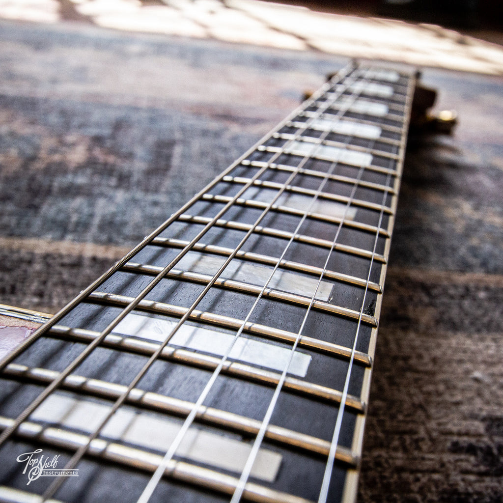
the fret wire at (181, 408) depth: 9 centimeters
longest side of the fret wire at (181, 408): 5 centimeters
